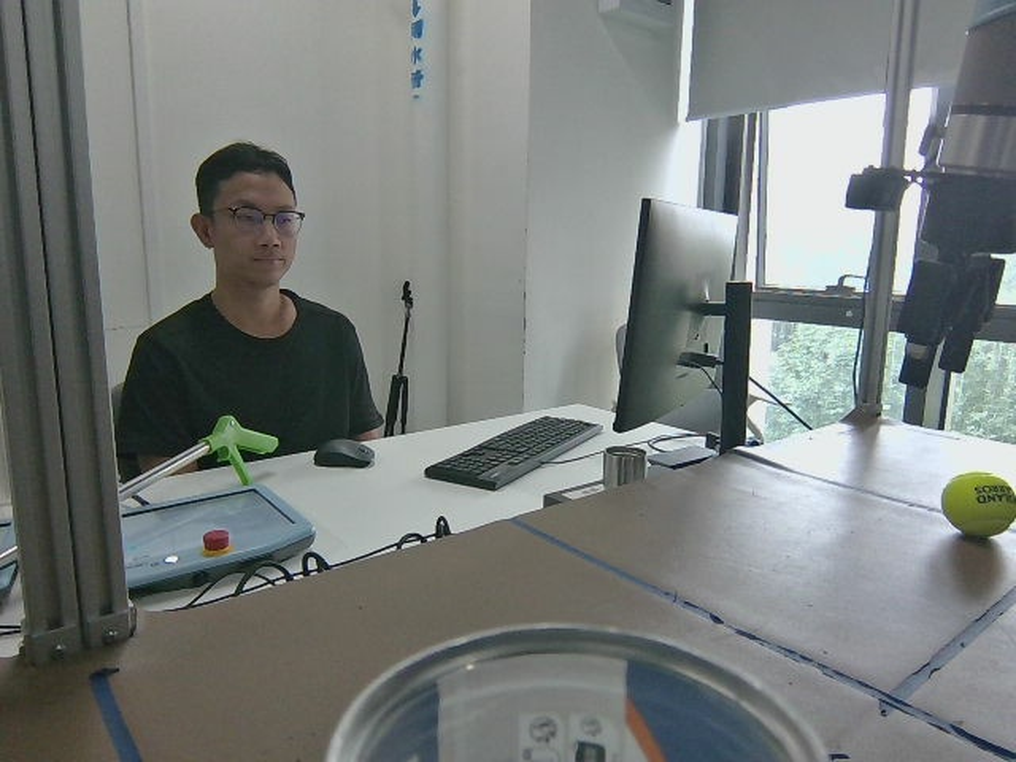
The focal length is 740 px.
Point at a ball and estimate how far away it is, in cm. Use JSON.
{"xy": [978, 500], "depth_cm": 73.4}
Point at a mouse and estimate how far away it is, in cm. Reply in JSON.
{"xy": [351, 453], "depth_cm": 129.4}
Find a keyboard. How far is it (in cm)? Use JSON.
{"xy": [502, 459], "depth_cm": 129.1}
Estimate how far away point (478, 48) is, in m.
2.432
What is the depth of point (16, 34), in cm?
43.7
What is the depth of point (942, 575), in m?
0.667
